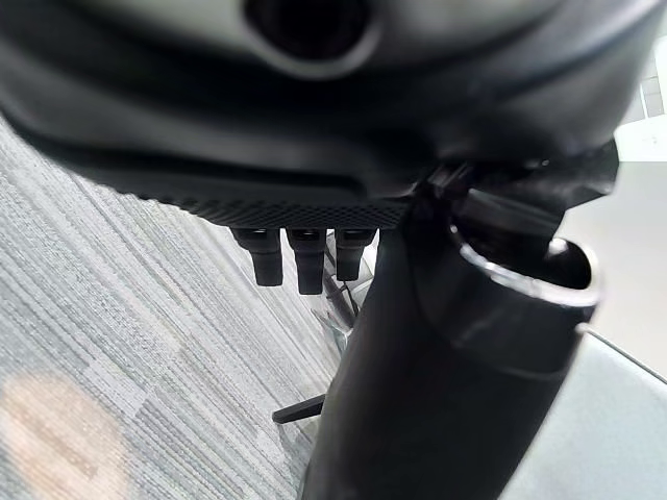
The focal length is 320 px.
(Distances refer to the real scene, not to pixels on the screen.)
direct distance the spot at pixel (509, 72)–the spot at pixel (368, 203)	3.4 cm
direct distance the spot at pixel (348, 150)–the spot at pixel (401, 305)	3.1 cm
direct distance the spot at pixel (338, 196)–the spot at pixel (607, 426)	55.4 cm
the spot at pixel (338, 196) depth from viewpoint	6.6 cm
distance camera to the spot at pixel (337, 227)	9.3 cm
the spot at pixel (509, 72) z-depth	4.7 cm
the spot at pixel (368, 203) range from camera	7.0 cm
distance camera to the spot at pixel (401, 305)	6.3 cm
